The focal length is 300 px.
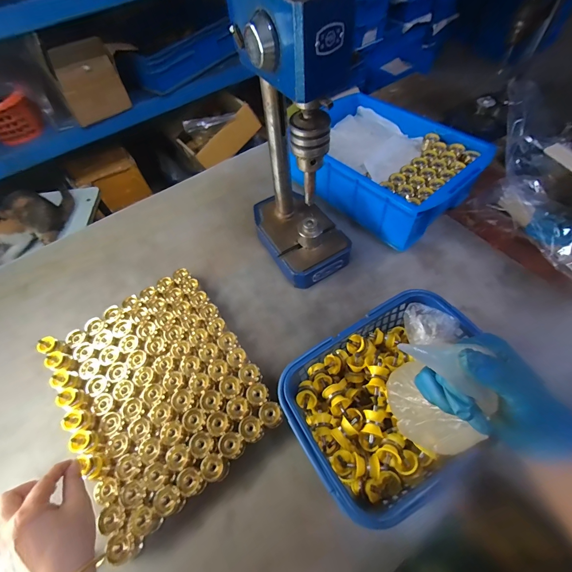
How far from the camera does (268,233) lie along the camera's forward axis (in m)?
0.551

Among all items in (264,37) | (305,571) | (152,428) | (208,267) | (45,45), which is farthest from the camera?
(45,45)

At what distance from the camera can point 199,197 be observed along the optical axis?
659 millimetres

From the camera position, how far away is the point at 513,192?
542 mm

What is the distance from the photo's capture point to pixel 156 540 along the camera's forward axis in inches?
13.62

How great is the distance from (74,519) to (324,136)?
19.38 inches

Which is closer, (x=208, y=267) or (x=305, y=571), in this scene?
(x=305, y=571)

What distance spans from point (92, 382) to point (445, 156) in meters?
0.708

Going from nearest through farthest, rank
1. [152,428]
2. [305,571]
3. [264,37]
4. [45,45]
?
[264,37], [305,571], [152,428], [45,45]

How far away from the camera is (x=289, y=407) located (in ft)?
1.090

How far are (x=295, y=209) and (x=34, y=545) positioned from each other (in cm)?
55.0

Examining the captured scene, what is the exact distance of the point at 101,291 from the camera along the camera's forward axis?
54.5 centimetres

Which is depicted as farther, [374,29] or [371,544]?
[374,29]

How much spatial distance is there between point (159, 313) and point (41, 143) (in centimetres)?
89.1

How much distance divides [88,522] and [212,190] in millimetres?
586

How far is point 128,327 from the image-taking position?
491mm

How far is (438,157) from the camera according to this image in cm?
55.8

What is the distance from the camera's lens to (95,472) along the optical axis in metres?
0.378

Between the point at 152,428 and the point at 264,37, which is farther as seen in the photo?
the point at 152,428

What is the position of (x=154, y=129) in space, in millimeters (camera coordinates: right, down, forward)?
(-549, -655, 1253)

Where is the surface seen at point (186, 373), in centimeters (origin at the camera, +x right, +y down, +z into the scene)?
(-14.9, 13.1, 44.8)

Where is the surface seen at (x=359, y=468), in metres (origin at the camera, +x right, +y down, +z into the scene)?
(0.074, 0.184, 0.301)

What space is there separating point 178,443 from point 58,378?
19.8 cm
